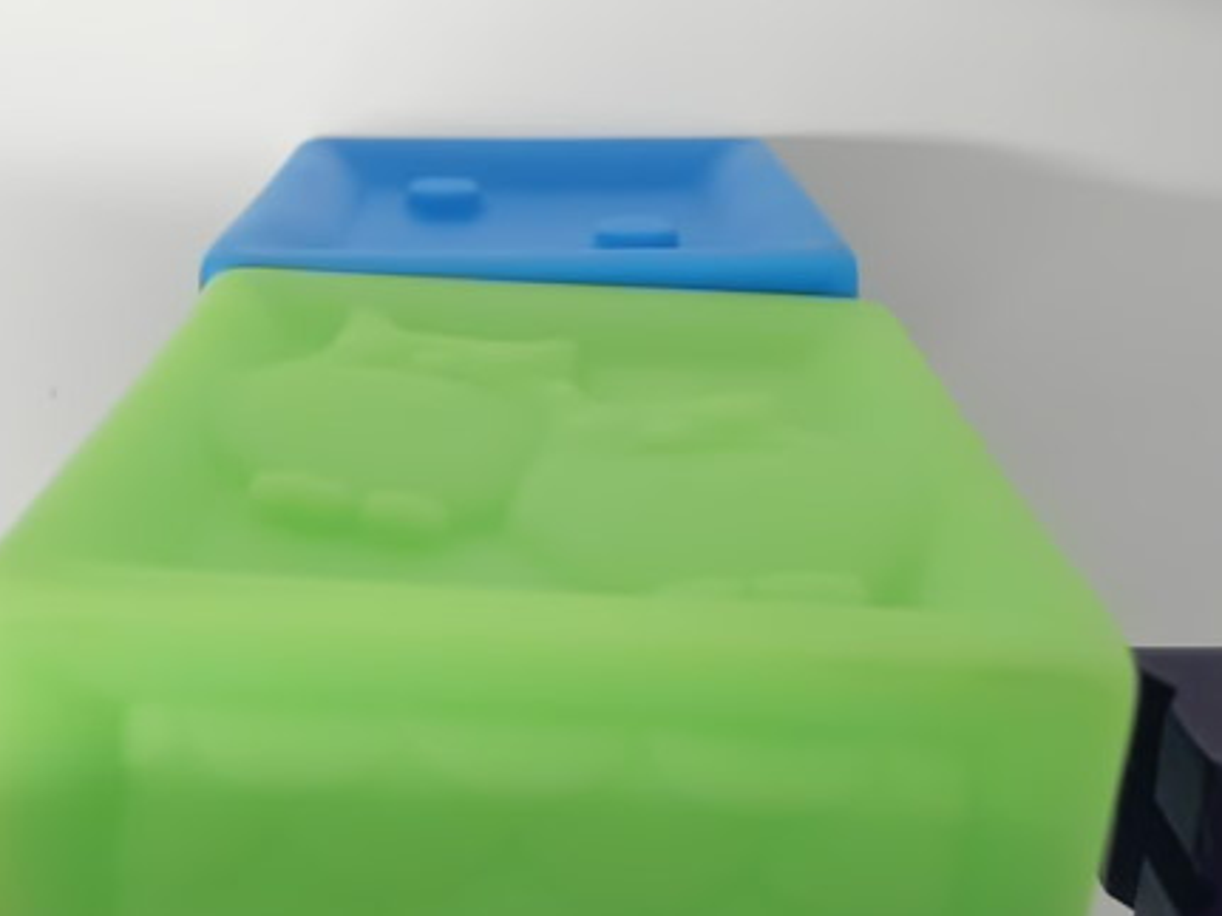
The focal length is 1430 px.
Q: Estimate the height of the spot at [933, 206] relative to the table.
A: 0.0 centimeters
